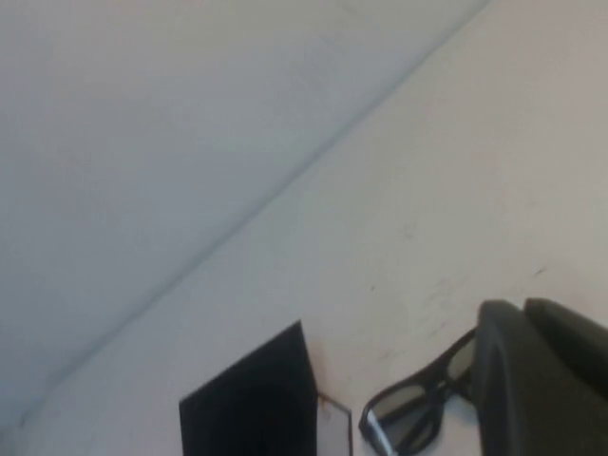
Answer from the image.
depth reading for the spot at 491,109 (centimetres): 64
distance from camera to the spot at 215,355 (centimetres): 82
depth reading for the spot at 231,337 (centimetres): 81
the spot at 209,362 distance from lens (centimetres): 82
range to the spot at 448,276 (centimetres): 53
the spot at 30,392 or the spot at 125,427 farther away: spot at 30,392
